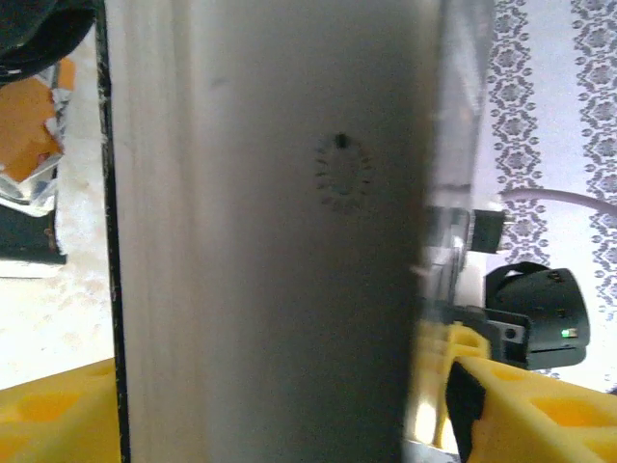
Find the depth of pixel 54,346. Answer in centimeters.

32.0 cm

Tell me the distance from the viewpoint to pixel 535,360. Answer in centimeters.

27.4 cm

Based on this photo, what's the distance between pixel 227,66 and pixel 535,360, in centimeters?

30.7 cm

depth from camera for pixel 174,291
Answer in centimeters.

6.2 cm

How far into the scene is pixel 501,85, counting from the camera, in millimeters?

660 mm

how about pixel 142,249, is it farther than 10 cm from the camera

nope

